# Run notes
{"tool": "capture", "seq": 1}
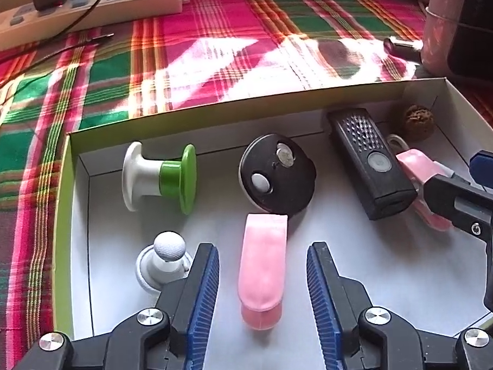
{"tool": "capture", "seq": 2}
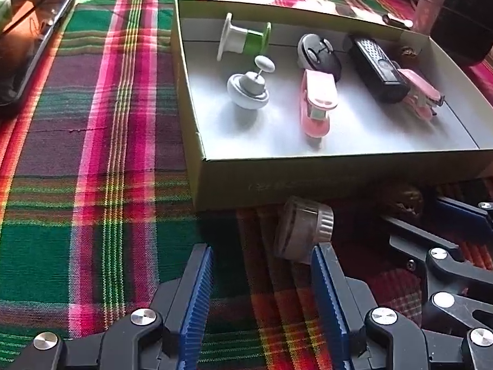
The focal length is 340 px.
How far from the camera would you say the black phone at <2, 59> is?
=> about 6.7 inches
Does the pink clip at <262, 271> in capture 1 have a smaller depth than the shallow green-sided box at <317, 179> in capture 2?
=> yes
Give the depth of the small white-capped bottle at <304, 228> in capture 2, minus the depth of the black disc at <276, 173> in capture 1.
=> -1.3 inches
